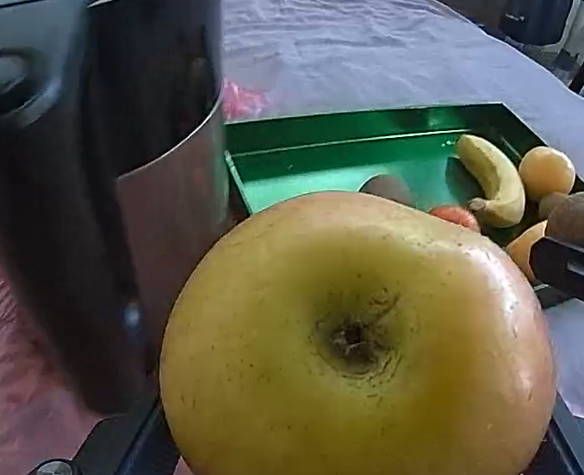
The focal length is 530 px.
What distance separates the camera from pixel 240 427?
3.15 inches

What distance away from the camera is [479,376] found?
3.04 inches

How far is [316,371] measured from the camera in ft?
0.266

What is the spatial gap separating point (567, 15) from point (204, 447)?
2.024 m

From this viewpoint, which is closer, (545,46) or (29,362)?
(29,362)

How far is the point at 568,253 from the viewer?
0.181 meters

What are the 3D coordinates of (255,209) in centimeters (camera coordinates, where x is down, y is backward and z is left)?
(-2.1, -39.2, 2.7)

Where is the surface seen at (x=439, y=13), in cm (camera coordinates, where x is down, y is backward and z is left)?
(-38.0, -81.5, -24.4)

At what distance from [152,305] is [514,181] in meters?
0.298

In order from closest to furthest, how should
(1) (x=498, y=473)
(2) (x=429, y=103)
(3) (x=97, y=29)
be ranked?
(1) (x=498, y=473), (3) (x=97, y=29), (2) (x=429, y=103)

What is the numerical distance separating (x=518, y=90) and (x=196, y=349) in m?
0.623

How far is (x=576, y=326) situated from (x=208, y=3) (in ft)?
1.015

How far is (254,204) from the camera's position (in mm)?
396

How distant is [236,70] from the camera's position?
1.741 ft

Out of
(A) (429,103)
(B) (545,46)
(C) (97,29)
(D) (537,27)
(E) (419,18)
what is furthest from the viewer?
(B) (545,46)

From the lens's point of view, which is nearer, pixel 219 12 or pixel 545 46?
pixel 219 12

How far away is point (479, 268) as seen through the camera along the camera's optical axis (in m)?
0.087

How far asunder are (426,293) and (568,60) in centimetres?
210.3

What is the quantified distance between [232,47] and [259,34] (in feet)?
0.199

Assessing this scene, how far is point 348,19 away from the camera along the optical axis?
2.288 feet

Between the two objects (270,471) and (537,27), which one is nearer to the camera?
(270,471)

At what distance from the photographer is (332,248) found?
0.090m

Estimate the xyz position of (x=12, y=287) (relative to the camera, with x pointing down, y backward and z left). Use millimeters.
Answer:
(14, -137, 81)
